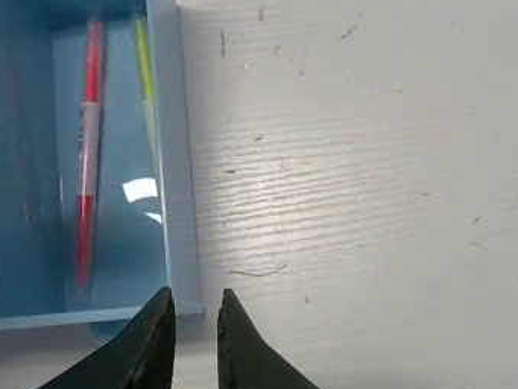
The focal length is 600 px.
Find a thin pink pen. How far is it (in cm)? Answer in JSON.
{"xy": [87, 152], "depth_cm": 30.5}
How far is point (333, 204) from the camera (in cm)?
28.9
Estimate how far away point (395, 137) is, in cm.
28.9
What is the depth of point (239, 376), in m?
0.091
